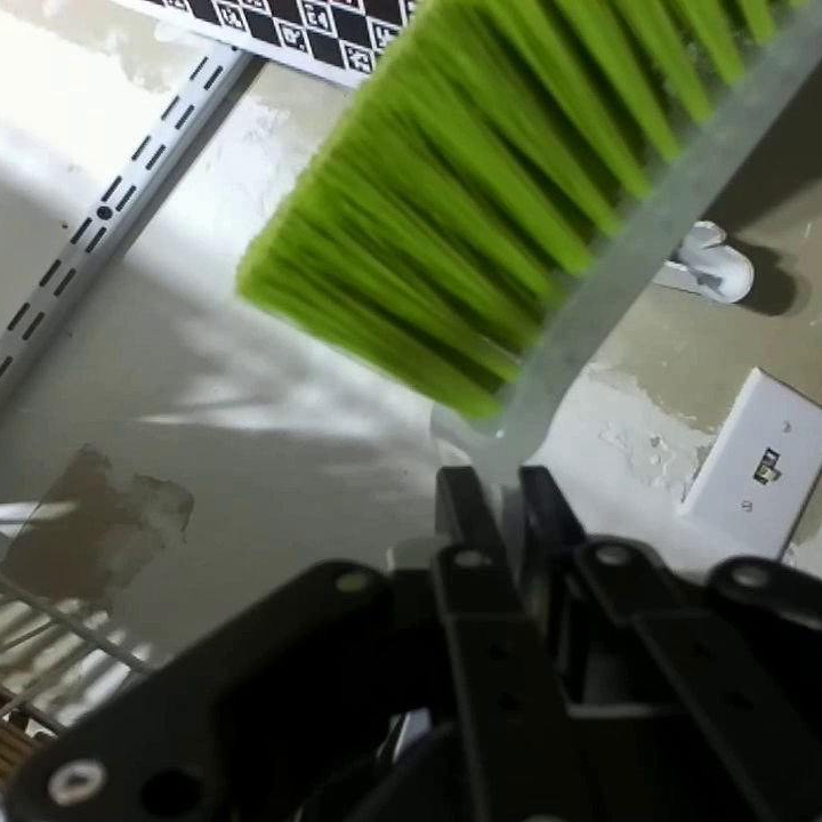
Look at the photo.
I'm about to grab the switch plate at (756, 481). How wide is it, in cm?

6.8 centimeters

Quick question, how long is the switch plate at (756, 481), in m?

0.114 meters

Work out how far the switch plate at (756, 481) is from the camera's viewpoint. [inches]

21.0 inches

